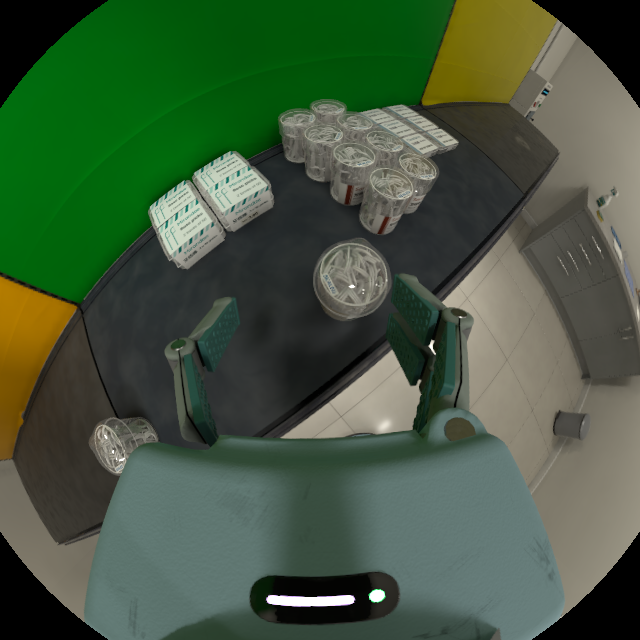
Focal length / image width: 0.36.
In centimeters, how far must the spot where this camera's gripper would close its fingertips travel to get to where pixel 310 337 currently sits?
13.4

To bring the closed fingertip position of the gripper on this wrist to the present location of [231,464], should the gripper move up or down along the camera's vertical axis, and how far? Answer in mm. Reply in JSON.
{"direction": "down", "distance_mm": 27}

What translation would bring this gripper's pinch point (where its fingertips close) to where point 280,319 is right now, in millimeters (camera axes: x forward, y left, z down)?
(135, 42, 2)

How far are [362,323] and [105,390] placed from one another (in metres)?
0.402

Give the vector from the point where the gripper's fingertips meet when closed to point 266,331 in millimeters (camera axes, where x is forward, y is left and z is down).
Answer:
(132, 59, 15)

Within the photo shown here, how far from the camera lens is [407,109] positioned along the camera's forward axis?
34.2cm

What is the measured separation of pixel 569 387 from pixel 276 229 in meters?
2.943

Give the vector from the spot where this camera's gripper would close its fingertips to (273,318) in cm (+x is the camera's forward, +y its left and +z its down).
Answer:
(13.5, 5.1, 0.0)

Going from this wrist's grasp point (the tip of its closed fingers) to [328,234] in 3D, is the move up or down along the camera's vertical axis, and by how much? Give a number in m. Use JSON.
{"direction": "up", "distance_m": 0.110}

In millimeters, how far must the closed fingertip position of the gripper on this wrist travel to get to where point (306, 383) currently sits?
142

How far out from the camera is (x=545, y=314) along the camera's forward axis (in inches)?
56.72

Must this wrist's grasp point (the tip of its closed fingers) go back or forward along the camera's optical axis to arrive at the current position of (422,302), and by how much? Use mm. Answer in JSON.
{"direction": "back", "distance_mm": 34}

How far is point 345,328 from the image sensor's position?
26.5 cm

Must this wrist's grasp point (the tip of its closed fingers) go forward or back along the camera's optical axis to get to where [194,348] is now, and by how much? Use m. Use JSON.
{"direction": "back", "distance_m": 0.040}

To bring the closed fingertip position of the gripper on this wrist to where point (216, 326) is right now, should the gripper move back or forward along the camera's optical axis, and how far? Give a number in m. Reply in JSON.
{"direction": "back", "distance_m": 0.025}

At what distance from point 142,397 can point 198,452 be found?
31.2cm

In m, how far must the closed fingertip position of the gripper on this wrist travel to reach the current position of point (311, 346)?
0.134

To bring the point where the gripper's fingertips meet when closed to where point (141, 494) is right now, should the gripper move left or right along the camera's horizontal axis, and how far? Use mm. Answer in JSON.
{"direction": "left", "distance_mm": 27}

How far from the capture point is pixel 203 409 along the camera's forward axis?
2.49 inches

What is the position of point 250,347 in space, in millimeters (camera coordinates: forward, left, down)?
(258, 80, 32)
